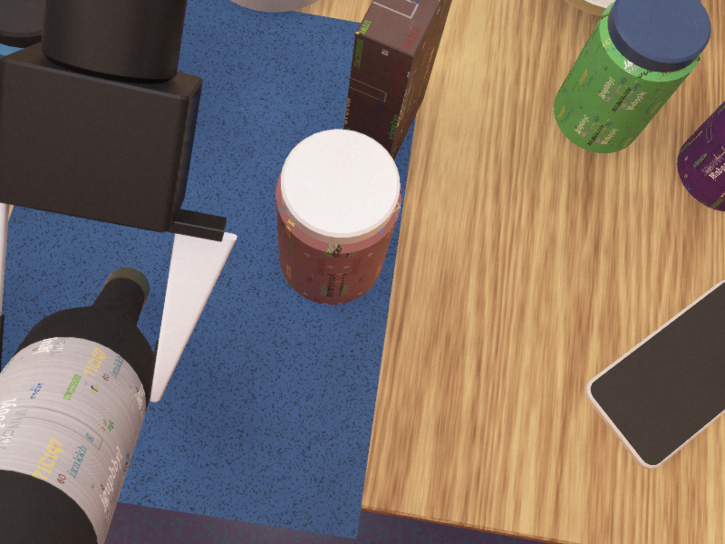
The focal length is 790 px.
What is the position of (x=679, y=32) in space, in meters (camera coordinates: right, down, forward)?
(0.217, -0.164, 0.543)

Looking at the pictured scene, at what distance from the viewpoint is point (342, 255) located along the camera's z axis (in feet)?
1.607

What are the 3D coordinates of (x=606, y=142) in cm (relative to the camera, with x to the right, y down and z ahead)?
(19.6, -10.3, 63.5)

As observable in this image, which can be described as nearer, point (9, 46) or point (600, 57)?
point (9, 46)

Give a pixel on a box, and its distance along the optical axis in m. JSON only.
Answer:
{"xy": [392, 67], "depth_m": 0.487}

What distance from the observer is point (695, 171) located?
0.629m

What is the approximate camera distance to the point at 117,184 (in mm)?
348

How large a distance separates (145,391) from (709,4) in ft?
1.986

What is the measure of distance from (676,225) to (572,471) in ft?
0.726

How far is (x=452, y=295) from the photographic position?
1.987 ft

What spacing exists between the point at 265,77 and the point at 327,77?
0.167 ft

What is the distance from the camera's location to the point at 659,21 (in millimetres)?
545

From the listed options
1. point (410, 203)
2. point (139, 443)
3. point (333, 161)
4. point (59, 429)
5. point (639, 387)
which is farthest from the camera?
point (410, 203)

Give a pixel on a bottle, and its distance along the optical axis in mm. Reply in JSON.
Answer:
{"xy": [73, 417], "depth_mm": 349}

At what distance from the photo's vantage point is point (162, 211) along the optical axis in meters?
0.355

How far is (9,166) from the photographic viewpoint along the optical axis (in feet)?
1.121

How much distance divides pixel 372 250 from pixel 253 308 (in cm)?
13.0

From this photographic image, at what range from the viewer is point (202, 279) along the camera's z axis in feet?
1.297

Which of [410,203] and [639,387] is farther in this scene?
[410,203]

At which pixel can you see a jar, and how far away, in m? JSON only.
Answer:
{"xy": [630, 71], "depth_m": 0.552}
